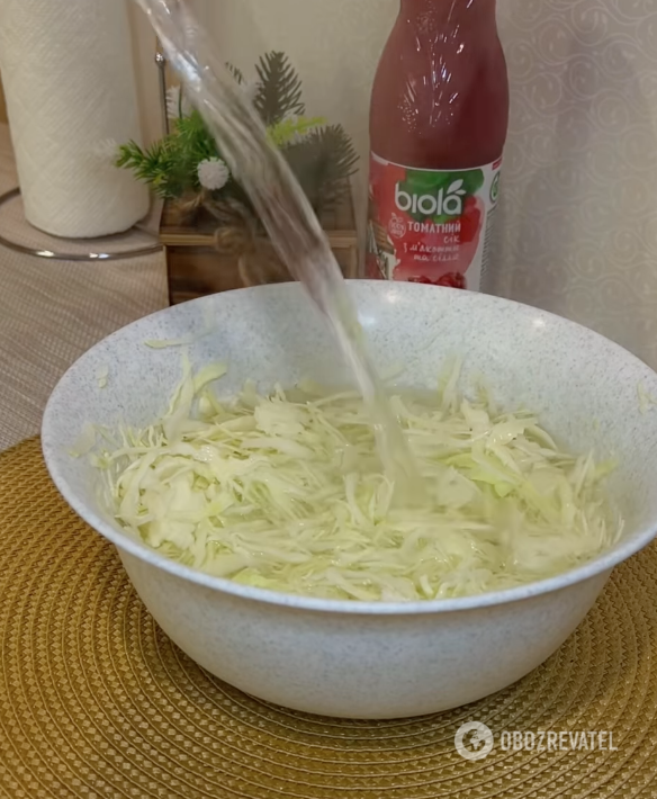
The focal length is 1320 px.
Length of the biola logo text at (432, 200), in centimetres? 3.9 centimeters
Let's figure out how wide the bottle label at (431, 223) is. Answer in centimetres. 7.4 centimeters
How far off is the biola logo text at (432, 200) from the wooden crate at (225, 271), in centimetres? 16.5 centimeters
